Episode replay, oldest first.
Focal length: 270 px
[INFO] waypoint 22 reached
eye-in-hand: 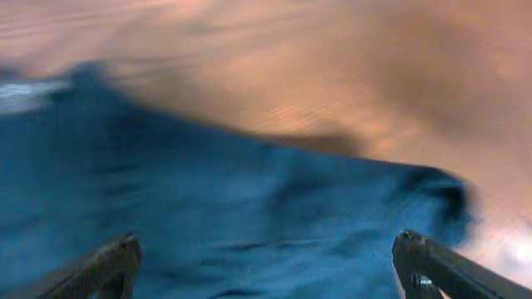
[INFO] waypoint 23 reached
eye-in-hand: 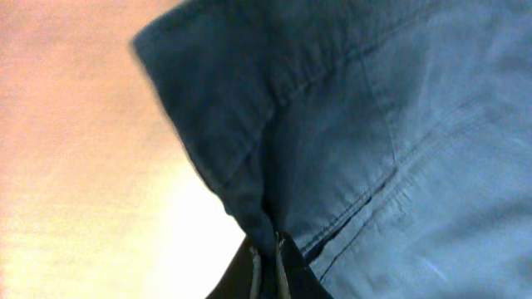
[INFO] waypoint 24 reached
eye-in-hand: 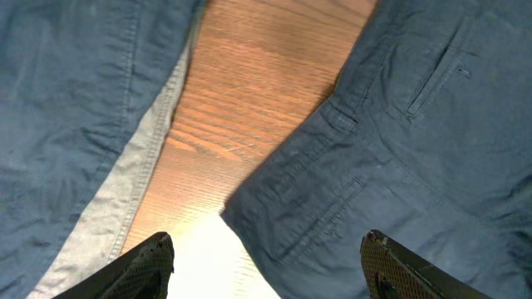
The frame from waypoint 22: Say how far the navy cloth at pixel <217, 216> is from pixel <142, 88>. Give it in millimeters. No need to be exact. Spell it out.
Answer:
one hundred fifty-eight millimetres
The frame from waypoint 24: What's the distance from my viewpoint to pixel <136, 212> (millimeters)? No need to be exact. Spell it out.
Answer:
three hundred forty-three millimetres
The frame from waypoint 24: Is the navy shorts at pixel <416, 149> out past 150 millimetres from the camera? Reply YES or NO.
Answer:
YES
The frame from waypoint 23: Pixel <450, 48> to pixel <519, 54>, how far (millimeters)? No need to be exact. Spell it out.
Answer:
thirty-eight millimetres
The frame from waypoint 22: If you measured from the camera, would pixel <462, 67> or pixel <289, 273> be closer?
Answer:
pixel <289, 273>
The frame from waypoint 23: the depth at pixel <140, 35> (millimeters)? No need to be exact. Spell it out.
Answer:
one hundred forty-nine millimetres
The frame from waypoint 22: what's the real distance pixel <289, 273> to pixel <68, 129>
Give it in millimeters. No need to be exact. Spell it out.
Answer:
two hundred fifty-eight millimetres
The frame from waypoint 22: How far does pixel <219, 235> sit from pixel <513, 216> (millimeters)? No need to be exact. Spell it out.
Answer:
three hundred ninety-four millimetres
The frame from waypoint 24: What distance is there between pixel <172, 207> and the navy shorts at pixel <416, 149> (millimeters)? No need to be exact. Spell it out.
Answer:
three hundred fifteen millimetres
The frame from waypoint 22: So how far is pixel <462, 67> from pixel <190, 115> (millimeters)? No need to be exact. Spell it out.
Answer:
four hundred seventeen millimetres
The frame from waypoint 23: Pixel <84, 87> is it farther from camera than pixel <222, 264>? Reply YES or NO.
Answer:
NO
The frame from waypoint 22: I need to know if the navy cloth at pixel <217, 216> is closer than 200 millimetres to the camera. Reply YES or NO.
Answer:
NO
